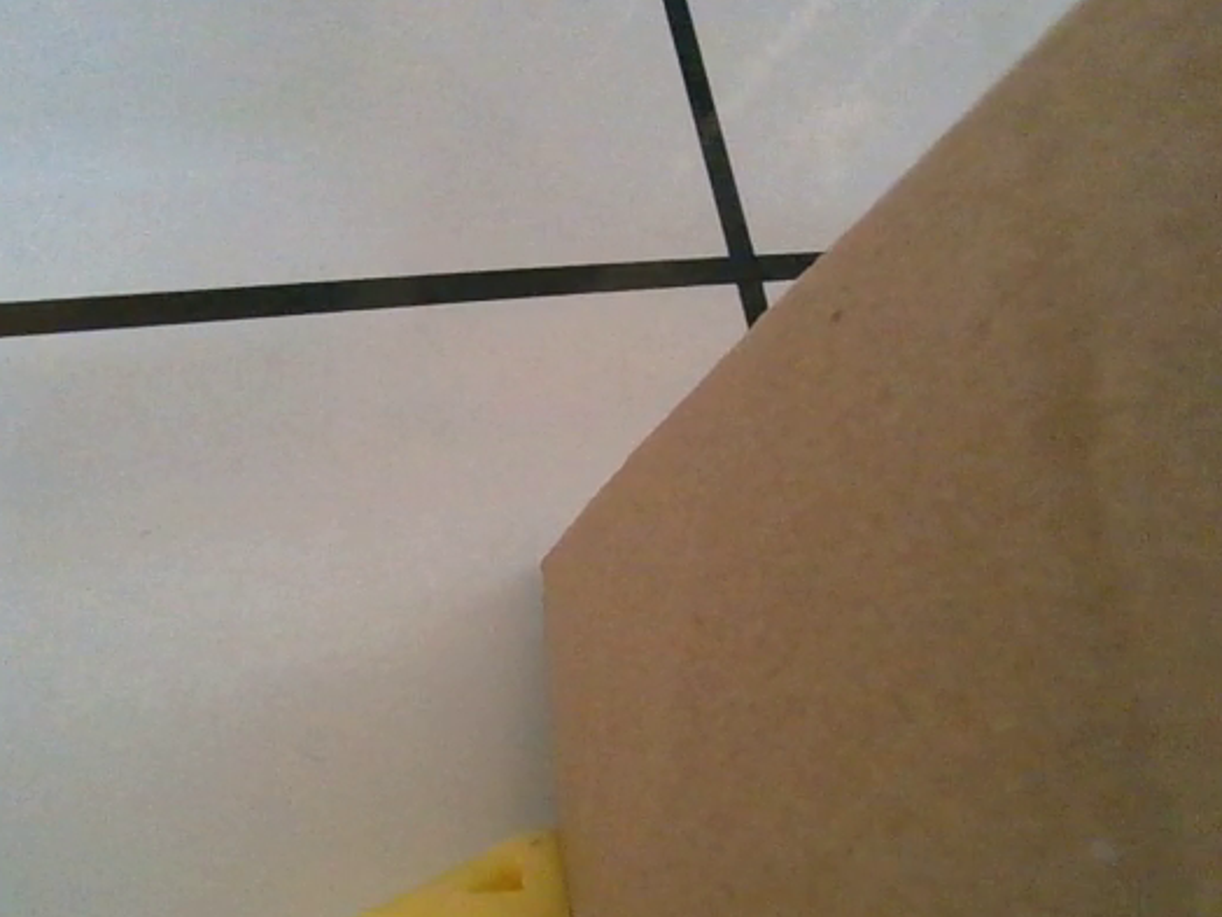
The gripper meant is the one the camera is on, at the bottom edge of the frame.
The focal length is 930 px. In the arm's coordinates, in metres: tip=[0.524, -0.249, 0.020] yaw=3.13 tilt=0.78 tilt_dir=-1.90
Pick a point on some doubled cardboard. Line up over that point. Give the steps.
Doubled cardboard: pixel (926, 626)
Going straight down, the gripper lands at: (571, 884)
Gap right in the picture ≈ -0.001 m
Gap up in the picture ≈ 0.017 m
Picture right, in the arm's axes = (cos(yaw), sin(yaw)) = (cos(3.13), sin(3.13)) = (-1.000, 0.012)
Picture up, in the arm's axes = (-sin(yaw), cos(yaw)) = (-0.012, -1.000)
Move = gap right × picture right + gap up × picture up = -0.001 × (-1.000, 0.012) + 0.017 × (-0.012, -1.000) = (0.001, -0.017) m
Goal = tip + move = (0.524, -0.249) + (0.001, -0.017) = (0.525, -0.266) m
Length of the move = √(0.001² + (-0.017)²) = 0.017 m
Lined up already (within 0.02 m)? 0.017 < 0.02, so yes
